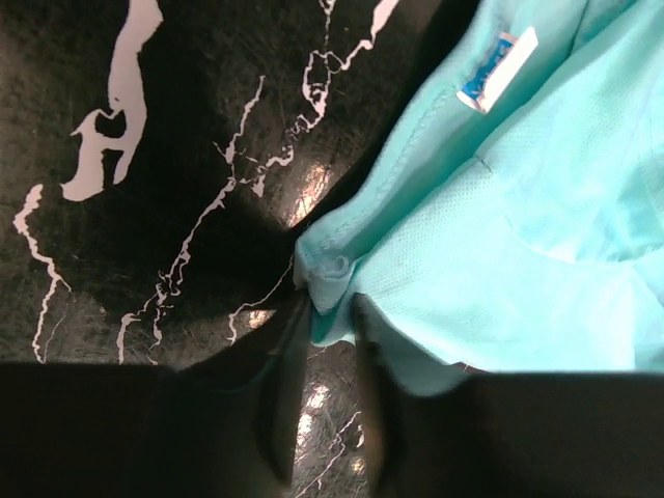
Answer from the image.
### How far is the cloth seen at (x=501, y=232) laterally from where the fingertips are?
right by 78 millimetres

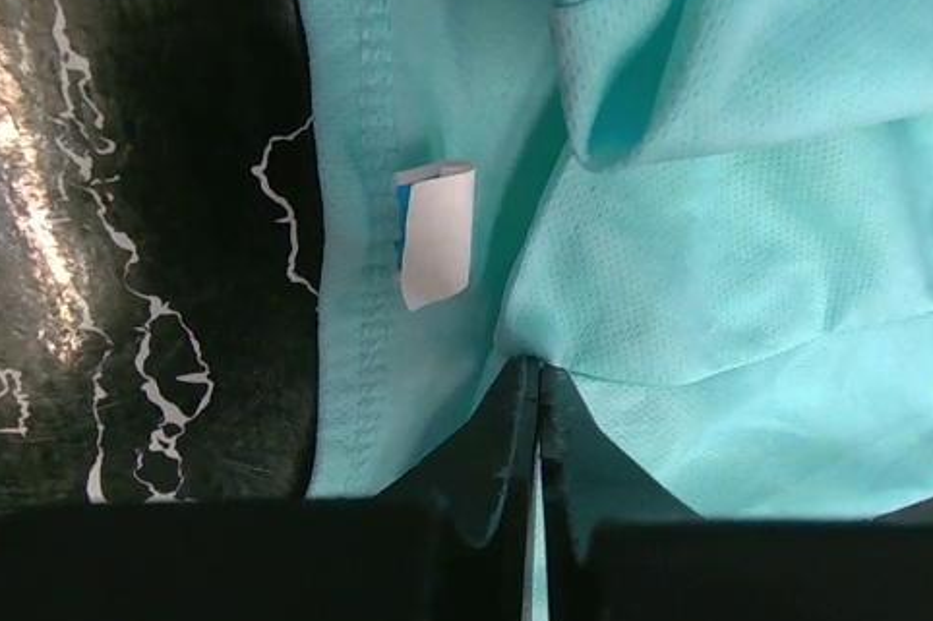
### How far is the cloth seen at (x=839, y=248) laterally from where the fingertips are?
right by 68 millimetres

